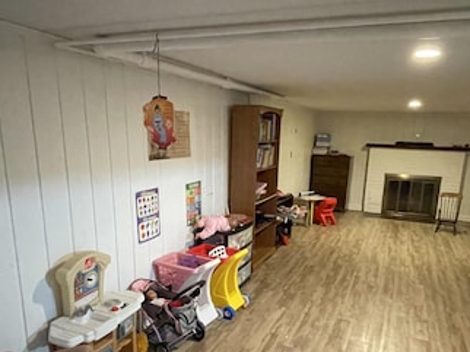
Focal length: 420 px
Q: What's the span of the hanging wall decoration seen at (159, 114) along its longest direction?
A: 2.3 ft.
